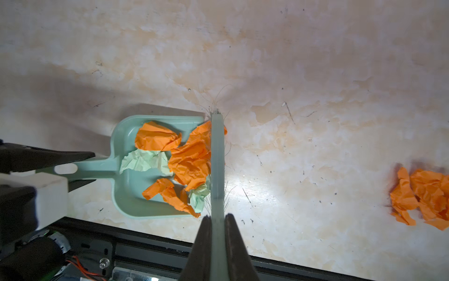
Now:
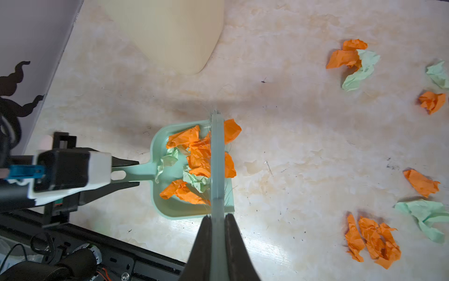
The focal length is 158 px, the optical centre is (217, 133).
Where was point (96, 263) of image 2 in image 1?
[62, 252]
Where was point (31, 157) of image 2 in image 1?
moved
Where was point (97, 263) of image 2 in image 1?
[64, 251]
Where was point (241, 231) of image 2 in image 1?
[250, 199]
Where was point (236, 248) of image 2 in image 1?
on the gripper
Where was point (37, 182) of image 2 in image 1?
moved
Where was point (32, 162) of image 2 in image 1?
moved
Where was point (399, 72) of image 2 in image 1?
out of view
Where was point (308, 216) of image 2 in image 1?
[341, 174]
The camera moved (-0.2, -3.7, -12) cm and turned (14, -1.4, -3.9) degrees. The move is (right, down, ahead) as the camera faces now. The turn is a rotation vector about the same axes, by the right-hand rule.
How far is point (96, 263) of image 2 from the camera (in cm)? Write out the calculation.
In image 1: (62, 252)
Lens distortion: small, but non-square pixels can throw off triangulation
Estimated depth ≈ 32.6 cm
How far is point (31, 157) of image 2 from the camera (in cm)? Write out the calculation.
In image 1: it moved, so can't triangulate
Estimated depth ≈ 14.1 cm
